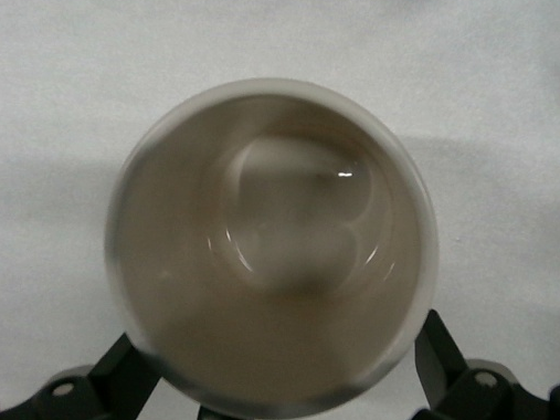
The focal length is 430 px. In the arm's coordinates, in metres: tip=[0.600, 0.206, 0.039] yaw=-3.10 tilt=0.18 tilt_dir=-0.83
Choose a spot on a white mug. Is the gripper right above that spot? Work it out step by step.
White mug: pixel (273, 249)
Where the gripper would land: (290, 317)
Error right in the picture ≈ -0.012 m
Error up in the picture ≈ 0.022 m
Picture right, in the arm's axes = (cos(yaw), sin(yaw)) = (cos(-3.10), sin(-3.10)) = (-0.999, -0.042)
Picture up, in the arm's axes = (-sin(yaw), cos(yaw)) = (0.042, -0.999)
Move = error right × picture right + error up × picture up = -0.012 × (-0.999, -0.042) + 0.022 × (0.042, -0.999) = (0.013, -0.021) m
Target = tip + move = (0.600, 0.206) + (0.013, -0.021) = (0.613, 0.185) m
Length of the move = √(0.013² + (-0.021)²) = 0.025 m
Lined up (within 0.02 m)? 0.025 ≥ 0.02, so no
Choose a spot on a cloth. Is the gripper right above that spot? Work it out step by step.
Cloth: pixel (496, 24)
Where the gripper would land: (290, 317)
Error right in the picture ≈ 0.090 m
Error up in the picture ≈ 0.122 m
Picture right, in the arm's axes = (cos(yaw), sin(yaw)) = (cos(-3.10), sin(-3.10)) = (-0.999, -0.042)
Picture up, in the arm's axes = (-sin(yaw), cos(yaw)) = (0.042, -0.999)
Move = error right × picture right + error up × picture up = 0.090 × (-0.999, -0.042) + 0.122 × (0.042, -0.999) = (-0.085, -0.126) m
Target = tip + move = (0.600, 0.206) + (-0.085, -0.126) = (0.515, 0.080) m
Length of the move = √((-0.085)² + (-0.126)²) = 0.152 m
Lined up (within 0.02 m)? 0.152 ≥ 0.02, so no
